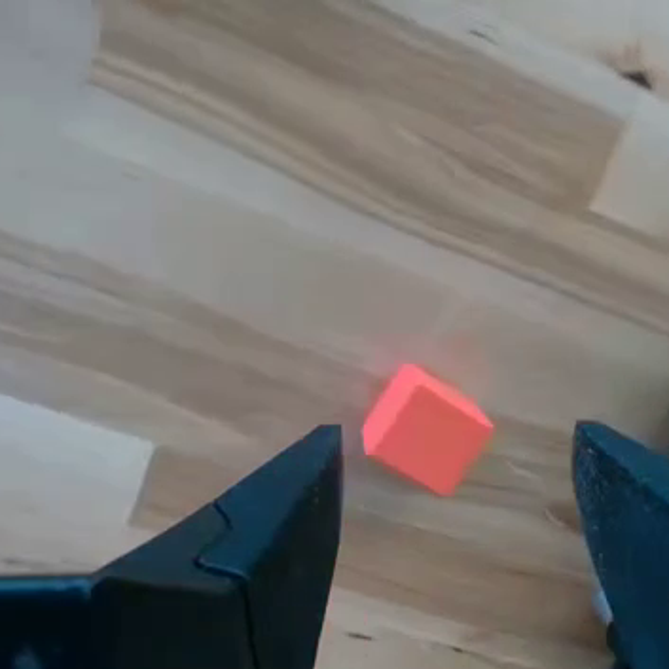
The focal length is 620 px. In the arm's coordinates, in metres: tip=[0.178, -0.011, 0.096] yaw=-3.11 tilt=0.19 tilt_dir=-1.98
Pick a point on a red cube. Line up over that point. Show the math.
Red cube: at (427, 429)
Going straight down, the gripper lands at: (409, 331)
Offset right in the image ≈ 0.002 m
Offset up in the image ≈ -0.024 m
Image right, in the arm's axes = (cos(yaw), sin(yaw)) = (cos(-3.11), sin(-3.11)) = (-1.000, -0.032)
Image up, in the arm's axes = (-sin(yaw), cos(yaw)) = (0.032, -1.000)
Move = offset right * image right + offset up * image up = 0.002 * (-1.000, -0.032) + (-0.024) * (0.032, -1.000) = (-0.003, 0.024) m
Target = tip + move = (0.178, -0.011) + (-0.003, 0.024) = (0.175, 0.013) m
Distance to move = sqrt((-0.003)^2 + 0.024^2) = 0.024 m
Lined up already (within 0.02 m)? 0.024 >= 0.02, so no
